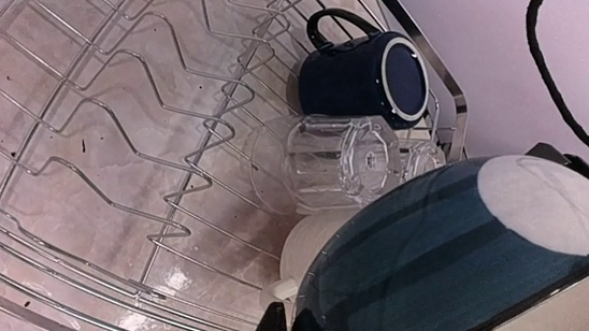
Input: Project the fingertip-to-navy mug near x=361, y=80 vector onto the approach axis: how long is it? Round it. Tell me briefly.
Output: Approximately 21 centimeters.
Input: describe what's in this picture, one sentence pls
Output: A metal wire dish rack holds a navy mug, clear glassware and a white piece beside it, with a big dark teal dish with a white base in the foreground.
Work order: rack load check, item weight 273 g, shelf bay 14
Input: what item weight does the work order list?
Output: The work order lists an item weight of 273 g.
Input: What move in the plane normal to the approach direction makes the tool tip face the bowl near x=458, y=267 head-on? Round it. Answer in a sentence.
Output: Correction is 2 centimeters right and 3 centimeters up.
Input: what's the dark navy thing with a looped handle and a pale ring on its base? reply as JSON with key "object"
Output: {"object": "mug"}
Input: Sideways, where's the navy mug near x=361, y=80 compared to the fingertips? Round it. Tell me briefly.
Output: Roughly 3 centimeters right for the navy mug near x=361, y=80.
